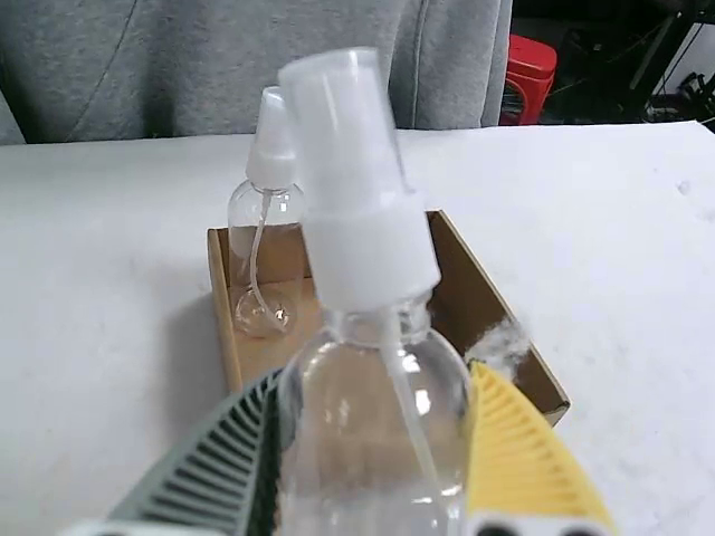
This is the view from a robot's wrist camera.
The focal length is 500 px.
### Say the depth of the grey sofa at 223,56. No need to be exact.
approx. 39 cm

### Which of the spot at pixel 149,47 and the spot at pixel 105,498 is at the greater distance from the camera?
the spot at pixel 149,47

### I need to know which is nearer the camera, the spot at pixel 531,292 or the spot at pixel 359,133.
the spot at pixel 359,133

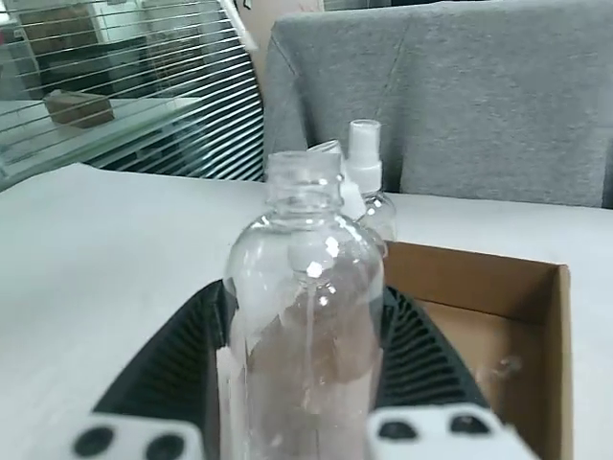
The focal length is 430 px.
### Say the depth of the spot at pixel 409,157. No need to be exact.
approx. 46 cm

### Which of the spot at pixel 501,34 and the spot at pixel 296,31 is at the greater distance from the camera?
the spot at pixel 296,31

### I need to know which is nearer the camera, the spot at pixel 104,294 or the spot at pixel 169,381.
the spot at pixel 169,381

